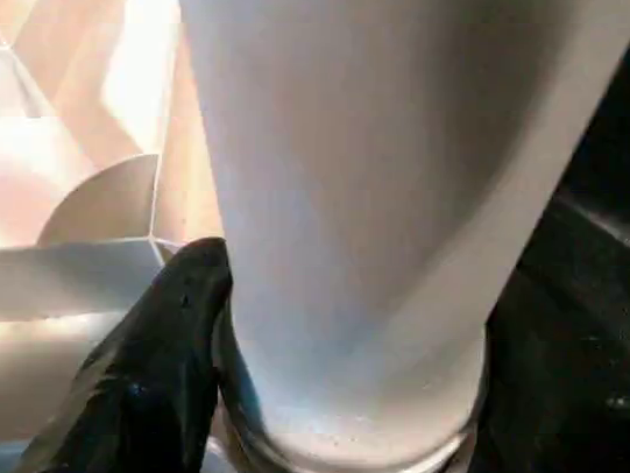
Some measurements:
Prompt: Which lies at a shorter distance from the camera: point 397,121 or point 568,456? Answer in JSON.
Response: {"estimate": "point 397,121"}

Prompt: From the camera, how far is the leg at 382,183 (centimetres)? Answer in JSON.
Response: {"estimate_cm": 4.7}

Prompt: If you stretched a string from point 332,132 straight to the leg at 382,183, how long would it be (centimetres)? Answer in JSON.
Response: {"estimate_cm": 0.7}

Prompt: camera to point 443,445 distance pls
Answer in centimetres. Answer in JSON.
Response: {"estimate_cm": 8.0}

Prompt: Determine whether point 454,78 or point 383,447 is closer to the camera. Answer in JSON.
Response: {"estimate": "point 454,78"}

